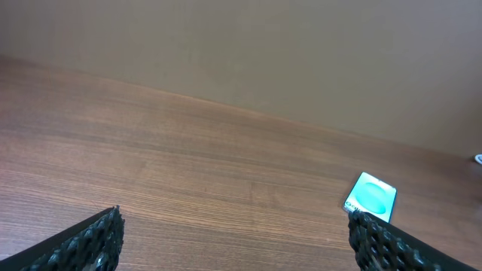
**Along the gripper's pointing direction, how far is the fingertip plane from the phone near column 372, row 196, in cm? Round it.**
Around 27 centimetres.

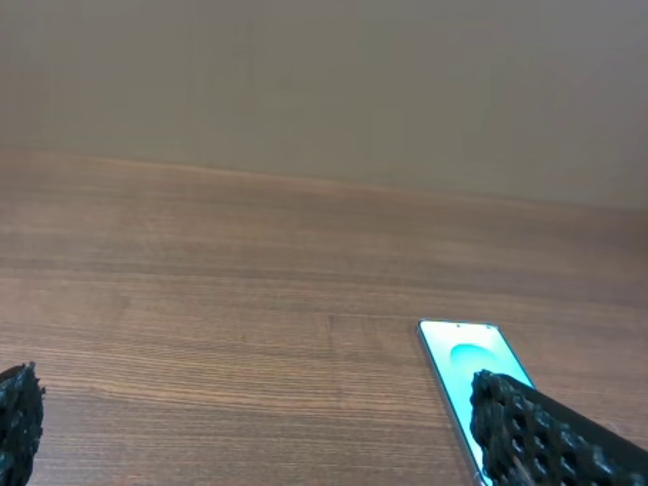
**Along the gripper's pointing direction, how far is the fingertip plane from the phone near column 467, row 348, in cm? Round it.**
Around 21 centimetres.

